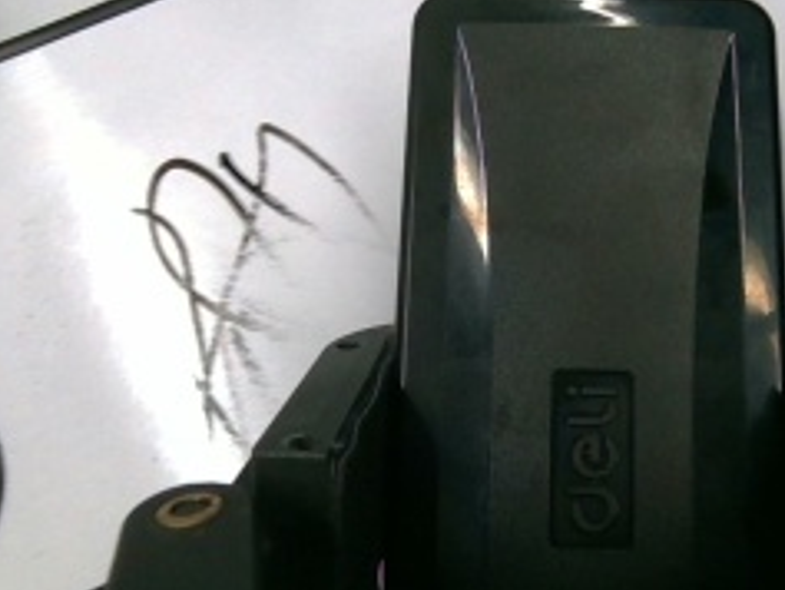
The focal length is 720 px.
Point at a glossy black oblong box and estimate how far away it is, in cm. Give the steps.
Position in the image: (591, 558)
Opposite edges: (402, 354), (783, 354)
Span in the image = 783 - 402 = 381 px
Actual span ≈ 4.2 cm
Distance from the camera = focal length * actual span / span in the image = 720 * 4.2 / 381 = 7.9 cm
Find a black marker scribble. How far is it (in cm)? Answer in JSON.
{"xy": [220, 323], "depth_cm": 11.7}
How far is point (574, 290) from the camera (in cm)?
7.9
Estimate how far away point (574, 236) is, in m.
0.080
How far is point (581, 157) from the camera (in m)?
0.081
